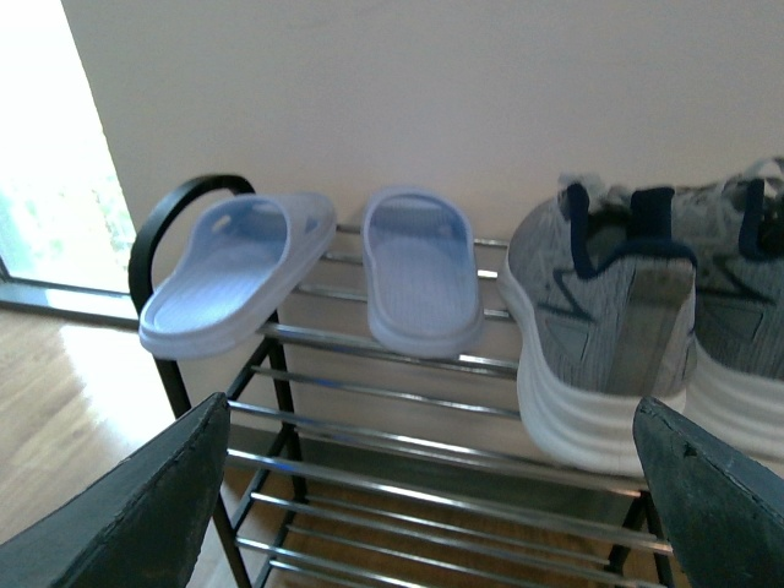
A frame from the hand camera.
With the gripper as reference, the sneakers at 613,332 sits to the right.
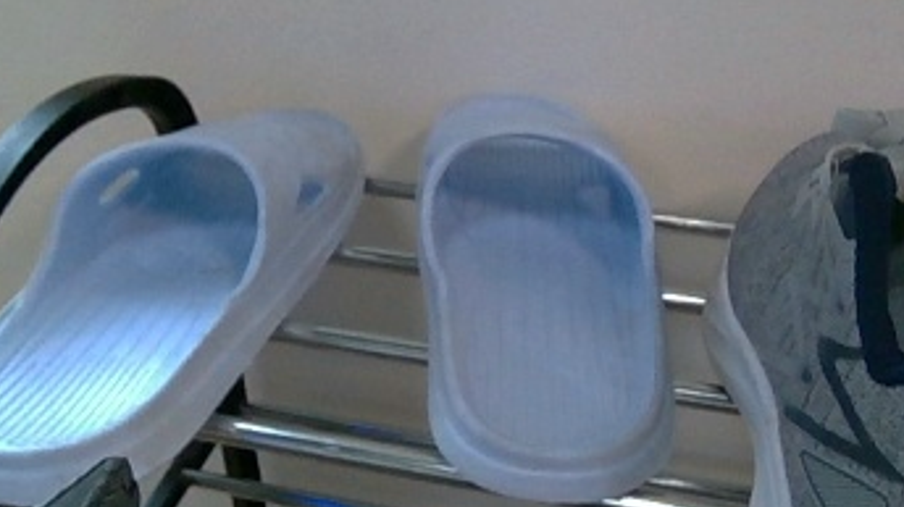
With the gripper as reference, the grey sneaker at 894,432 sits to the right.
